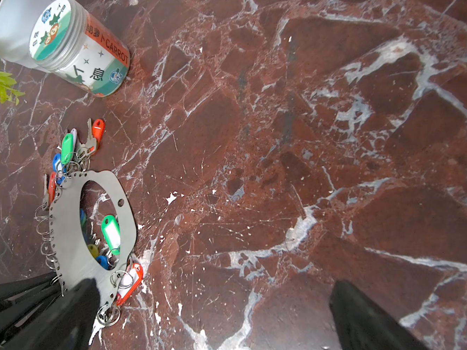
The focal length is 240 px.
How far forward is the printed jar, measured from the fingertips along where the gripper points?
Looks like 0.228 m.
Up-down offset from the TCP line to the printed jar, per the wrist camera?
It's 0.069 m up.
The printed jar left of the gripper? Yes or no?
yes
